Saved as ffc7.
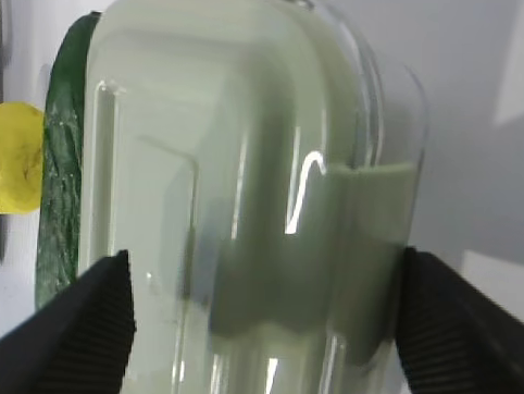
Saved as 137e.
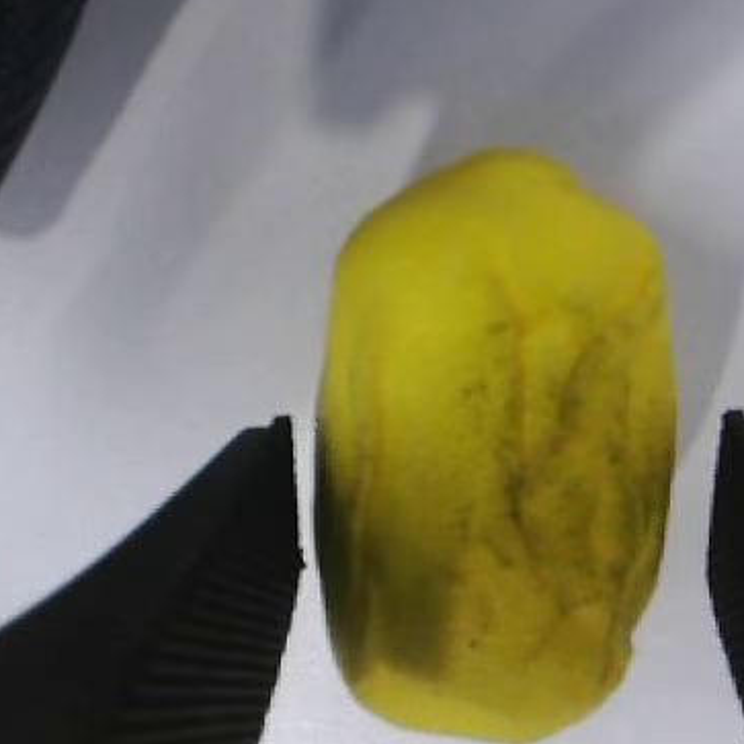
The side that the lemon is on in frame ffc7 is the left.
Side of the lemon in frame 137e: right.
